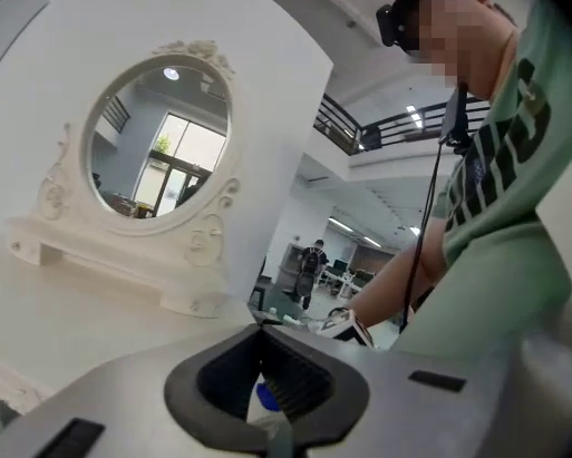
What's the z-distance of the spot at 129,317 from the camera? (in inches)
10 inches
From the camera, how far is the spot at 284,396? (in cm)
7 centimetres
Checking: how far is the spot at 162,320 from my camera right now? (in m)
0.31 metres
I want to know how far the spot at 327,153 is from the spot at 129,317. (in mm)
2948 millimetres
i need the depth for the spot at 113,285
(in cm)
31 centimetres
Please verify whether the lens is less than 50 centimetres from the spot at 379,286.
yes
